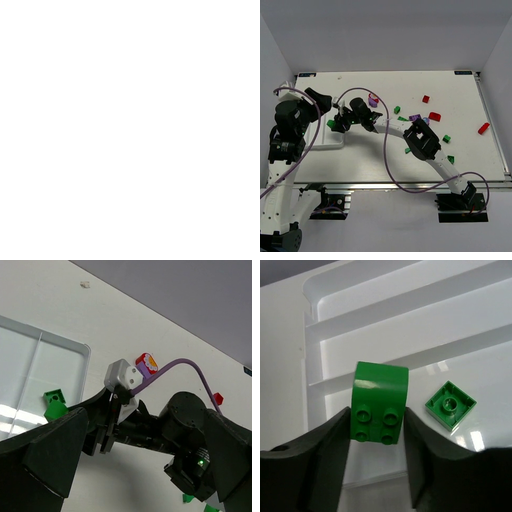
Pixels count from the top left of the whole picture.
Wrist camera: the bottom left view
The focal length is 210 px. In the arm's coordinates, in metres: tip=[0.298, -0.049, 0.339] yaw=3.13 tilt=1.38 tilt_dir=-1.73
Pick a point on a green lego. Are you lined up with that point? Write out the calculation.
Green lego: at (53, 404)
Where the gripper would land if it went straight down: (48, 458)
Error right in the picture ~ -0.026 m, ignoring height (the point only appears right of the landing spot because of the viewpoint)
Error up in the picture ~ 0.072 m
Picture right, in the arm's axes = (cos(yaw), sin(yaw)) = (cos(3.13), sin(3.13)) = (-1.000, 0.012)
Picture up, in the arm's axes = (-sin(yaw), cos(yaw)) = (-0.012, -1.000)
Move = error right * picture right + error up * picture up = -0.026 * (-1.000, 0.012) + 0.072 * (-0.012, -1.000) = (0.025, -0.072) m
New position = tip + move = (0.298, -0.049) + (0.025, -0.072) = (0.323, -0.121) m
Distance to move = sqrt(0.025**2 + (-0.072)**2) = 0.076 m
Lined up (within 0.02 m)? 0.076 >= 0.02, so no
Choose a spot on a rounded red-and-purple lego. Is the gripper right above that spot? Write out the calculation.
Rounded red-and-purple lego: at (147, 364)
Where the gripper would land if it went straight down: (48, 458)
Error right in the picture ~ 0.190 m
Error up in the picture ~ 0.254 m
Picture right, in the arm's axes = (cos(yaw), sin(yaw)) = (cos(3.13), sin(3.13)) = (-1.000, 0.012)
Picture up, in the arm's axes = (-sin(yaw), cos(yaw)) = (-0.012, -1.000)
Move = error right * picture right + error up * picture up = 0.190 * (-1.000, 0.012) + 0.254 * (-0.012, -1.000) = (-0.193, -0.252) m
New position = tip + move = (0.298, -0.049) + (-0.193, -0.252) = (0.105, -0.301) m
Distance to move = sqrt((-0.193)**2 + (-0.252)**2) = 0.317 m
Lined up (within 0.02 m)? 0.317 >= 0.02, so no
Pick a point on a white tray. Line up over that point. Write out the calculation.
White tray: at (19, 361)
Where the gripper would land if it went straight down: (48, 458)
Error right in the picture ~ -0.092 m
Error up in the picture ~ 0.178 m
Picture right, in the arm's axes = (cos(yaw), sin(yaw)) = (cos(3.13), sin(3.13)) = (-1.000, 0.012)
Picture up, in the arm's axes = (-sin(yaw), cos(yaw)) = (-0.012, -1.000)
Move = error right * picture right + error up * picture up = -0.092 * (-1.000, 0.012) + 0.178 * (-0.012, -1.000) = (0.090, -0.179) m
New position = tip + move = (0.298, -0.049) + (0.090, -0.179) = (0.388, -0.228) m
Distance to move = sqrt(0.090**2 + (-0.179)**2) = 0.200 m
Lined up to begin with (within 0.02 m)? 0.200 >= 0.02, so no
